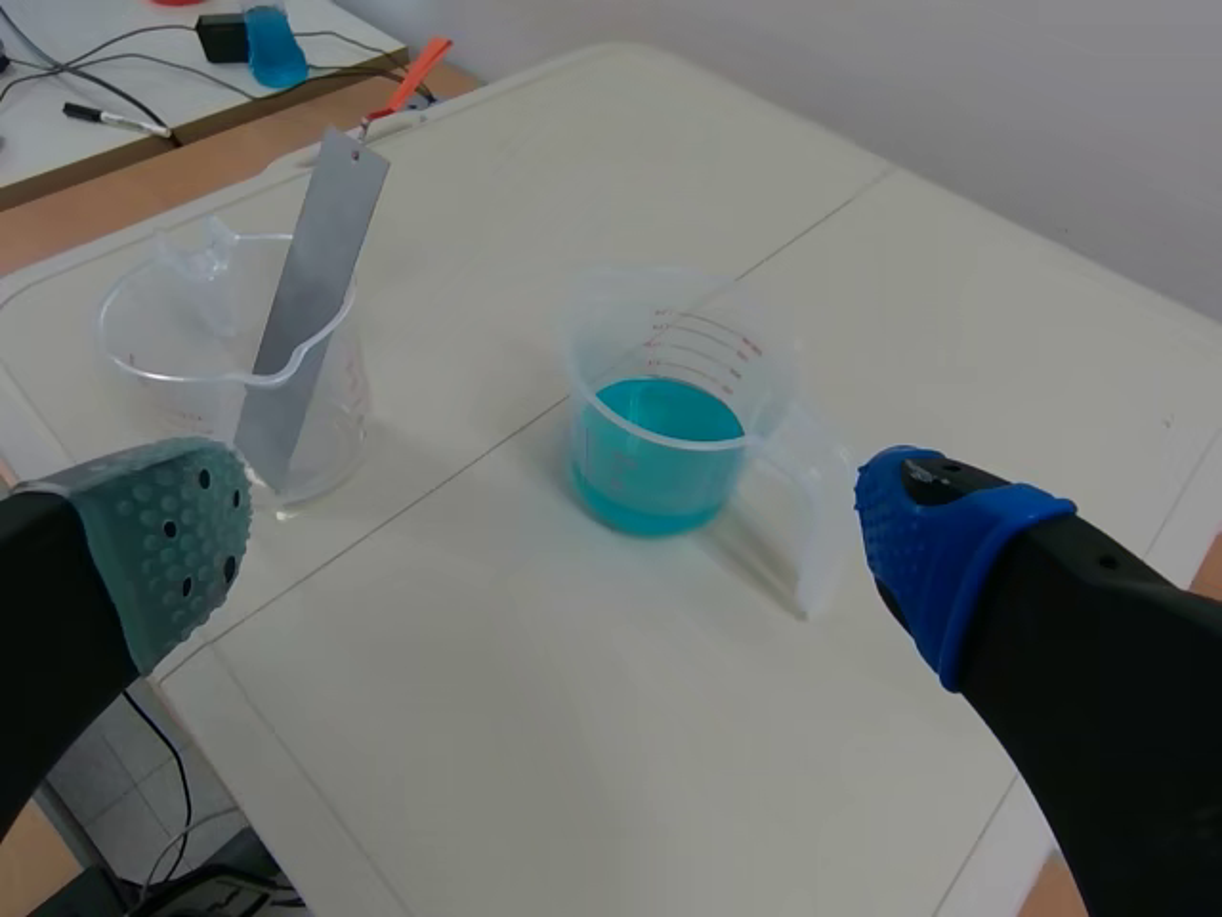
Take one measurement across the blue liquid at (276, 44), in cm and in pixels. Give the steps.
Actual span ≈ 6.1 cm
Endpoints: (248, 54), (295, 39)
Span in pixels = √((295 − 248)² + (54 − 39)²) = 49 px
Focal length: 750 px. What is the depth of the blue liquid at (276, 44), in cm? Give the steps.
Distance from the camera = focal length × actual span / span in pixels = 750 × 6.1 / 49 = 93.4 cm
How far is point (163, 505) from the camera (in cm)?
9.2
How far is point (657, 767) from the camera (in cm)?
27.6
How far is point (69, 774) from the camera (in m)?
1.078
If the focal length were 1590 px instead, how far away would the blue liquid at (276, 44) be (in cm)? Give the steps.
Distance from the camera = focal length × actual span / span in pixels = 1590 × 6.1 / 49 = 197.9 cm
